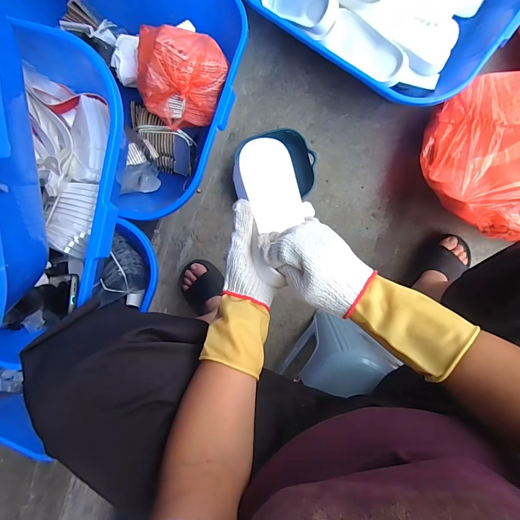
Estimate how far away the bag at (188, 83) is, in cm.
67.1
